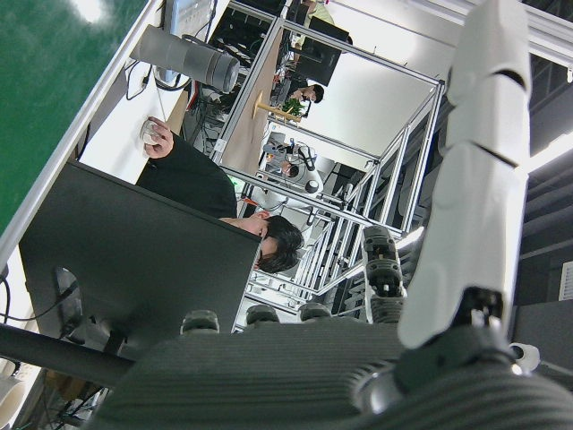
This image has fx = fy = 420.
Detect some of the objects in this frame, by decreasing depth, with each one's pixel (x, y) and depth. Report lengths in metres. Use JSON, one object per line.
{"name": "white cup", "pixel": [12, 391], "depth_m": 0.733}
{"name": "black computer monitor", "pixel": [140, 260], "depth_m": 0.520}

